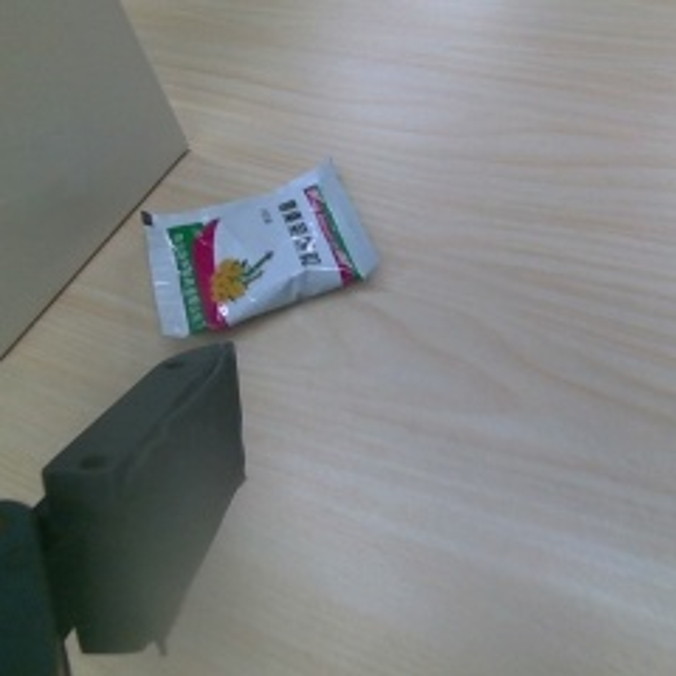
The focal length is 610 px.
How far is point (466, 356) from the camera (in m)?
0.205
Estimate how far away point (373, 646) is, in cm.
15.8
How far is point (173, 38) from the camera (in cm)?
35.1
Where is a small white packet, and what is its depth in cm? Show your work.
Location: (252, 254)
Opposite edges: (153, 279), (359, 221)
Size in pixels = √((359 - 153)² + (279 - 221)²) = 214 px
Physical size ≈ 8.1 cm
Depth = focal length · physical size / size in pixels = 610 · 8.1 / 214 = 23.1 cm
